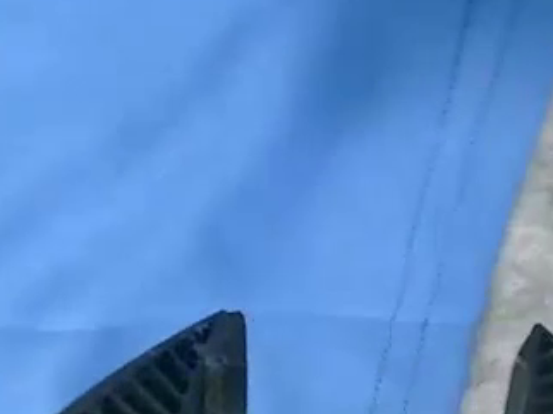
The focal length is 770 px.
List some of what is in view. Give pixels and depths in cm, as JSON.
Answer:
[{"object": "blue shirt", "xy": [76, 55], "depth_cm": 15.3}]

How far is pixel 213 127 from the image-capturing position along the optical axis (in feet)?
0.521

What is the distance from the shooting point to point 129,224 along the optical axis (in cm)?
17.0

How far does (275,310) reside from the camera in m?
0.180

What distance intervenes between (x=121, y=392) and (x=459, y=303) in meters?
0.094

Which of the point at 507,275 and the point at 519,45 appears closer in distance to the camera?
the point at 519,45

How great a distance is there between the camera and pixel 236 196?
166 mm

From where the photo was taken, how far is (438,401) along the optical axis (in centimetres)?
19.1

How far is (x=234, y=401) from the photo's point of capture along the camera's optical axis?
0.122 metres

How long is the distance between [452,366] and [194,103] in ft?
0.291

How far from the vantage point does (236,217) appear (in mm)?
168

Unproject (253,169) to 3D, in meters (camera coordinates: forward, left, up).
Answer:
(0.163, 0.005, 0.008)

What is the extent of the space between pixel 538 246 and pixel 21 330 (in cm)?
12.1

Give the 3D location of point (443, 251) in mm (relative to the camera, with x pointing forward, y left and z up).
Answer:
(170, -37, -10)

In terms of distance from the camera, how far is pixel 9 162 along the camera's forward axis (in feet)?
0.540

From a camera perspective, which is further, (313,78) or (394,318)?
(394,318)

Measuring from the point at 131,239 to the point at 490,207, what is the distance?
0.258ft
